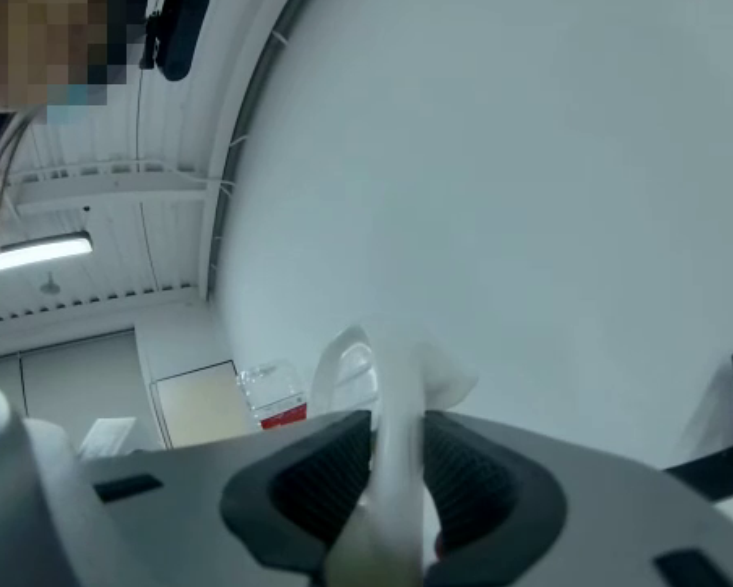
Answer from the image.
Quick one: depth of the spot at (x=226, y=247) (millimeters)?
1967 mm
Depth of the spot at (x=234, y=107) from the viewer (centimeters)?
109.7 cm
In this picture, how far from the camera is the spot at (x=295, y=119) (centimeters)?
84.2 cm
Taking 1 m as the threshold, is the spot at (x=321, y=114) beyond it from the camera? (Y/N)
N
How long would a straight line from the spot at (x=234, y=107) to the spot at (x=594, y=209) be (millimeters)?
1637 mm
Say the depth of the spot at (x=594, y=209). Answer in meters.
0.250 m
